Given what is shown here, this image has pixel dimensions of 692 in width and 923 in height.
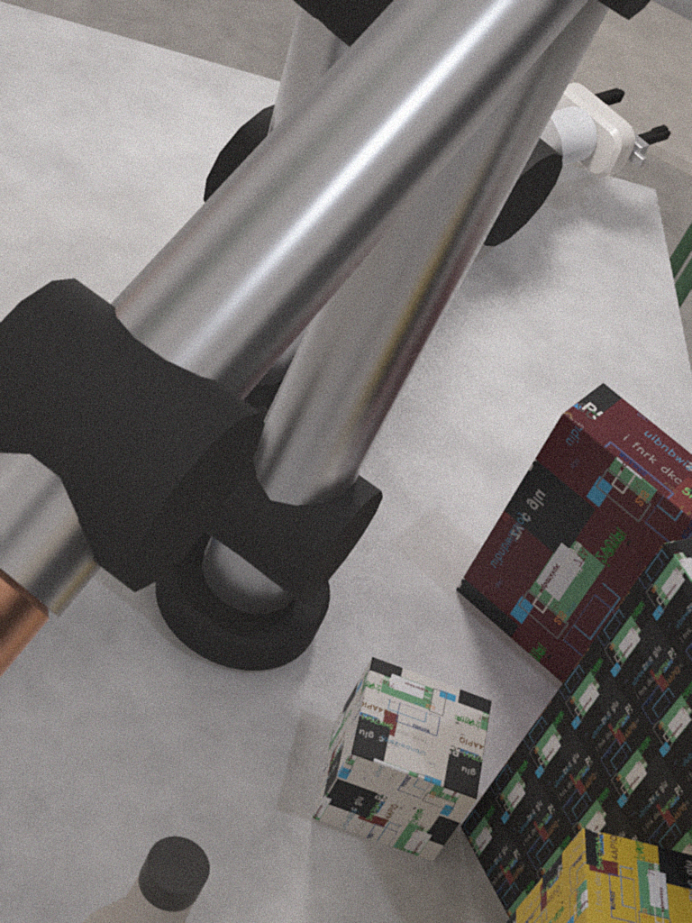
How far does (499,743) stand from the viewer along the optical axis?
1229 mm

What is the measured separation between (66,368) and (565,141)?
38.38 inches

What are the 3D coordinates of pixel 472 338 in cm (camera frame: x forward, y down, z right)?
(152.1, -10.7, 11.0)

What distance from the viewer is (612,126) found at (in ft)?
5.260

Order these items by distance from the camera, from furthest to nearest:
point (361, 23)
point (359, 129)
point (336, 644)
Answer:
point (336, 644)
point (361, 23)
point (359, 129)

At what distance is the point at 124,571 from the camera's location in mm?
697

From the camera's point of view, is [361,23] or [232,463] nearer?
[232,463]

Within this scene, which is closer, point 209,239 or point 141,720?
point 209,239

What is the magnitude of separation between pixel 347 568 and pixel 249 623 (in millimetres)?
133

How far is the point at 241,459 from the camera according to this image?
73.9 cm

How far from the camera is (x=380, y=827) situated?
3.703 ft

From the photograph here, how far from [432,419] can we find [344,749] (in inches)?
15.55

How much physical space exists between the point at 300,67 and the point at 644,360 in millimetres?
563

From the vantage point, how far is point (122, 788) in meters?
1.104

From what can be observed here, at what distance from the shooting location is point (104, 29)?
3234 millimetres

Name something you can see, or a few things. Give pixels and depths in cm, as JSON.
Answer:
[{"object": "box", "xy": [404, 760], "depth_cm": 109.1}]

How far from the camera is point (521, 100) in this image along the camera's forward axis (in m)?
0.921

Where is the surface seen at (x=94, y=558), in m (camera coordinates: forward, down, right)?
(0.706, 0.039, -0.101)
